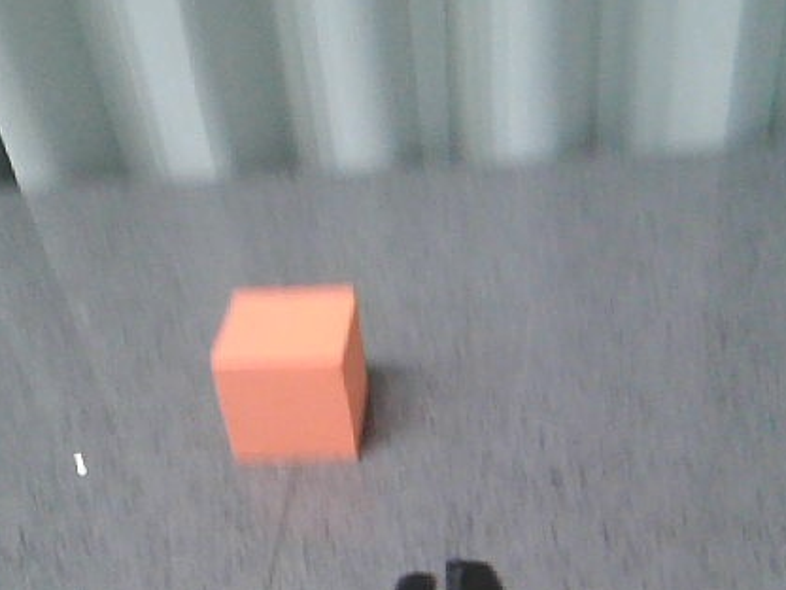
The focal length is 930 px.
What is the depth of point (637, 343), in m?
0.509
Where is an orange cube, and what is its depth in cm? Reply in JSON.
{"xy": [288, 358], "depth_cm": 42.1}
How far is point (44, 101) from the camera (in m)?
0.711
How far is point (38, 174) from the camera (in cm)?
74.2
